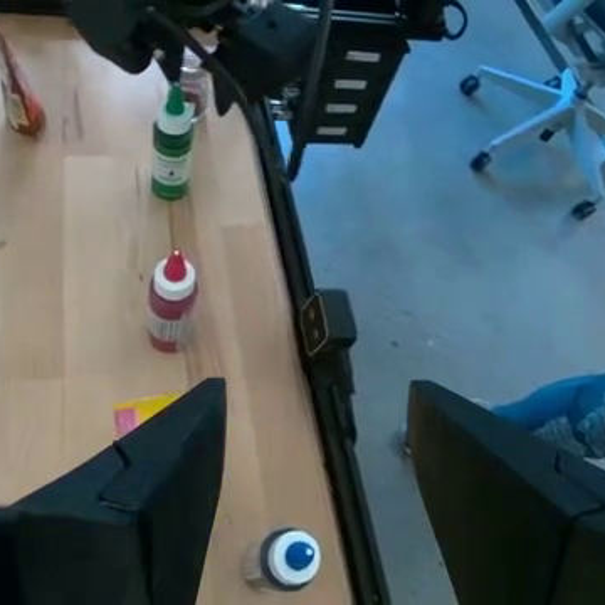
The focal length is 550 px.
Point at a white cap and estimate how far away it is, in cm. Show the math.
Position in the image: (296, 548)
Edge pixels: (270, 570), (318, 546)
Size in the image = √((318 - 270)² + (570 - 546)²) = 54 px
Physical size ≈ 3.0 cm
Depth = focal length · physical size / size in the image = 550 · 3.0 / 54 = 30.6 cm
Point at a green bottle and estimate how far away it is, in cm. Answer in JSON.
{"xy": [172, 131], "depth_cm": 44.5}
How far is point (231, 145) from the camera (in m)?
0.569
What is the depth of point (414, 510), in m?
1.266
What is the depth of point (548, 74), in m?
2.217
